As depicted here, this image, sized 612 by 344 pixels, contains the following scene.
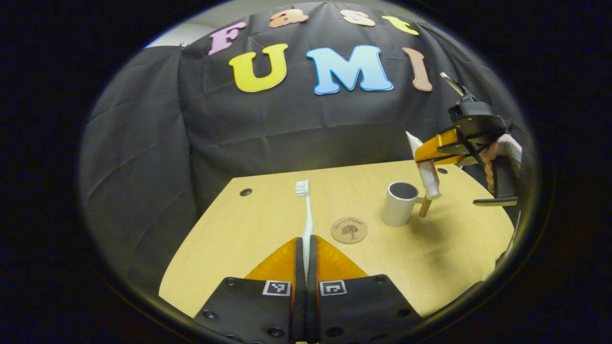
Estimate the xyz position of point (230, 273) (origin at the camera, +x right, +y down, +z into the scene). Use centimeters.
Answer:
(-19.2, 28.5, 27.8)

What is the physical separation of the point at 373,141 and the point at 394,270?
2.259ft

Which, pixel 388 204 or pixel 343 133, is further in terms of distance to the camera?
pixel 343 133

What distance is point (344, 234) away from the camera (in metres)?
0.372

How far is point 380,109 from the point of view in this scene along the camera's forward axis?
2.176ft

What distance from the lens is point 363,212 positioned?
0.438 m

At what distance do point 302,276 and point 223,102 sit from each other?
954 millimetres

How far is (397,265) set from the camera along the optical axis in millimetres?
243

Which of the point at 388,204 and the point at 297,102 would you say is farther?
the point at 297,102

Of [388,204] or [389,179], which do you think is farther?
[389,179]

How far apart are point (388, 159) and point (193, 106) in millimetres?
1262

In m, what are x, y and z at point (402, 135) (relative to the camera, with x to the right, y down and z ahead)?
(0.539, -0.251, 0.703)

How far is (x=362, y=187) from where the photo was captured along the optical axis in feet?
1.875

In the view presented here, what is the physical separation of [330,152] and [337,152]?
1.50 inches

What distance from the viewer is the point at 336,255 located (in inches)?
3.67

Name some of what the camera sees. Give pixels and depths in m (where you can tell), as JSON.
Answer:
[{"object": "white toothbrush", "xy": [309, 227]}, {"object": "wooden table", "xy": [248, 239], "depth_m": 0.397}, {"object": "round cork coaster", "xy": [349, 230], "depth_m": 0.381}, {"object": "white cup", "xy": [398, 204], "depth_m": 0.326}, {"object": "white toothpaste tube", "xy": [429, 179]}]

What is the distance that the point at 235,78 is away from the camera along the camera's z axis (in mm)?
634

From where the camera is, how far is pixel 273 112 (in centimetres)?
71.8
